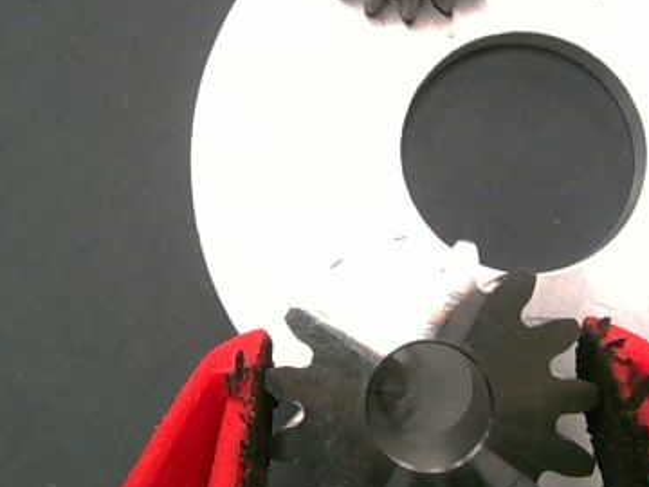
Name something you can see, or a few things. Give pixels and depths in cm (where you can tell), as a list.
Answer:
- smaller gear (433, 424): 9.0 cm
- ring plate (323, 109)

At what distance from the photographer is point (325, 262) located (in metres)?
0.143

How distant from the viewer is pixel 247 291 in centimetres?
14.4

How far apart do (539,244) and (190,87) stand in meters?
0.083

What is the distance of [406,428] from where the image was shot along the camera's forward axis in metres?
0.091

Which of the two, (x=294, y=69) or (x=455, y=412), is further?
(x=294, y=69)

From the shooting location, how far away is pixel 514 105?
0.485 ft

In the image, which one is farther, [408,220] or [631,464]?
[408,220]

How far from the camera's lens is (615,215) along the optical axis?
14.5 cm

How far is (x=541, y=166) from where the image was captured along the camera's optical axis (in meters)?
0.146

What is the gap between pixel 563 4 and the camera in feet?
0.467

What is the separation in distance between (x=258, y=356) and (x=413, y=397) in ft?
0.068

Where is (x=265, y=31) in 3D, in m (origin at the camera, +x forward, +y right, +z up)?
(0.146, -0.013, 0.046)

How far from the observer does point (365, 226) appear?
14.3 cm

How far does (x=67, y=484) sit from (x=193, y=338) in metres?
0.038

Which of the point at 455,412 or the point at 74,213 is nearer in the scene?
the point at 455,412

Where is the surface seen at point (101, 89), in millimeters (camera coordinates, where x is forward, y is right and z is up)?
(154, -49, 34)

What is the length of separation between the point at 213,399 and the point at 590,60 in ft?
0.357
